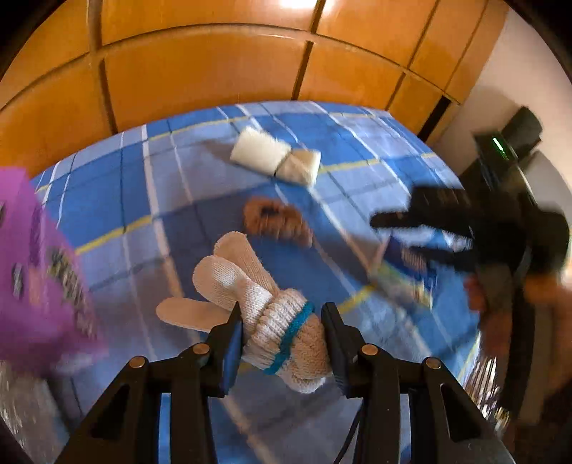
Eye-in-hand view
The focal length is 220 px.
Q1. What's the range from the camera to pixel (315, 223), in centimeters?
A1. about 22.7 centimeters

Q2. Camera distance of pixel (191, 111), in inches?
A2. about 11.9 inches

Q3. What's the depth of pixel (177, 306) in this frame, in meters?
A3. about 0.136 meters

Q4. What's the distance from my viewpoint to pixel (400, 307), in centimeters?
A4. about 19.2 centimeters

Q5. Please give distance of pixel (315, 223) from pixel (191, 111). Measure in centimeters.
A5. about 29.5 centimeters

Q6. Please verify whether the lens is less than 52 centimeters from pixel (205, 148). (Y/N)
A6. Y

